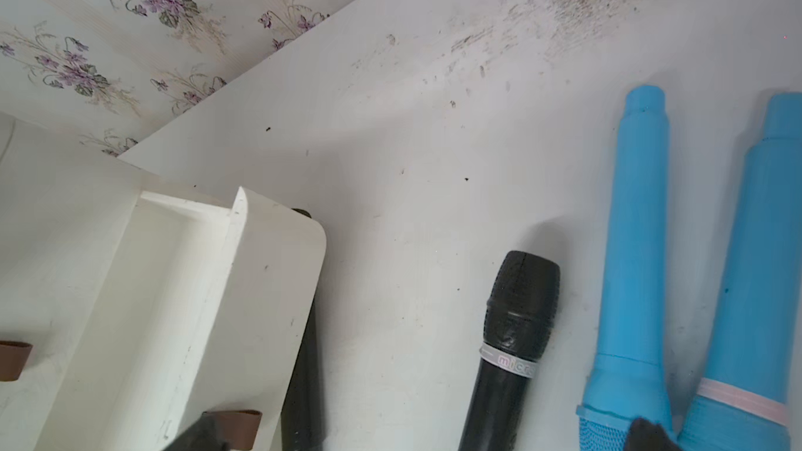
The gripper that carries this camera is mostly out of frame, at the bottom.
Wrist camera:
Lining my fingers up with the black microphone at (502, 401) takes a sideways move of 2.1 in right.
The fingertips would come level with the black microphone at (502, 401) after a forward move of 4.5 in.
